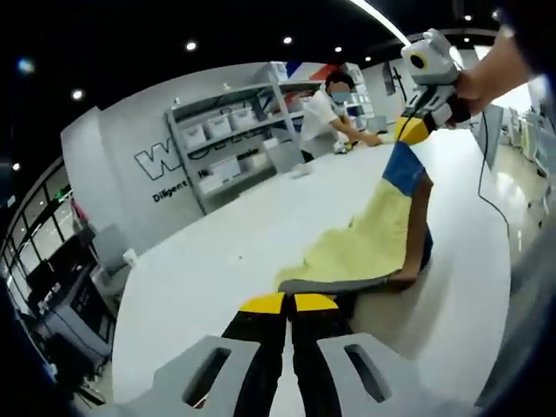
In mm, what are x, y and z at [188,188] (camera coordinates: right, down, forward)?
(-1347, -290, 2417)

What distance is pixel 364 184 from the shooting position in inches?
25.16

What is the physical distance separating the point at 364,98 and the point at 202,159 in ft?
13.396

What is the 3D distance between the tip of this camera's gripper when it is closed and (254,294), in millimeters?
253

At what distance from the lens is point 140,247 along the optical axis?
1852 mm

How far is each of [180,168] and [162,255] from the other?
6.699ft

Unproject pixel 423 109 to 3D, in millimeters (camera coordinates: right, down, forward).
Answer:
(197, -138, 171)

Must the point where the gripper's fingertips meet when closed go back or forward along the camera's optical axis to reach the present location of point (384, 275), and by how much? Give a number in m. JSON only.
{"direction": "forward", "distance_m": 0.086}

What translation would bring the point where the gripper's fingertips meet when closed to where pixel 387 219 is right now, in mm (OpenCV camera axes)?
(144, -36, 91)

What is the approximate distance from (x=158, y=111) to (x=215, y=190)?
62.16 inches

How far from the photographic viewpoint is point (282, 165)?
2.419m

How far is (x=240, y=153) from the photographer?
9.260 feet

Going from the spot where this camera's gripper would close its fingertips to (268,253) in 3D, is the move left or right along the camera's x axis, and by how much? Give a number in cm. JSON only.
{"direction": "left", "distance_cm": 3.2}

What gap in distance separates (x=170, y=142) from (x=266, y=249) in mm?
2531

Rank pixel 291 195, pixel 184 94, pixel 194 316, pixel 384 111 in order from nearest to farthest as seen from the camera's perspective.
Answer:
1. pixel 194 316
2. pixel 291 195
3. pixel 184 94
4. pixel 384 111

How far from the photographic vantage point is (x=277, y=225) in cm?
58.9

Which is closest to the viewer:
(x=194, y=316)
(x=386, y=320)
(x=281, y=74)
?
(x=386, y=320)

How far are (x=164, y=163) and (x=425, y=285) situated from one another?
9.272 ft

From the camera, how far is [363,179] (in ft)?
2.251

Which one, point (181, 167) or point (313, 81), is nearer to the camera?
point (181, 167)

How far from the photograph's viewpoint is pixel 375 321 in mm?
201

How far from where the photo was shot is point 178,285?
1.438ft

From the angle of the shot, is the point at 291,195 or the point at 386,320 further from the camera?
the point at 291,195

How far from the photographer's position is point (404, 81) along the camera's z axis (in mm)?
3362

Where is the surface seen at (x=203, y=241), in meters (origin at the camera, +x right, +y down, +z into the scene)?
(-0.302, 0.131, 0.665)

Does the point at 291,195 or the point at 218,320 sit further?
the point at 291,195

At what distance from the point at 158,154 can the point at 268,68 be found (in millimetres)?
2146
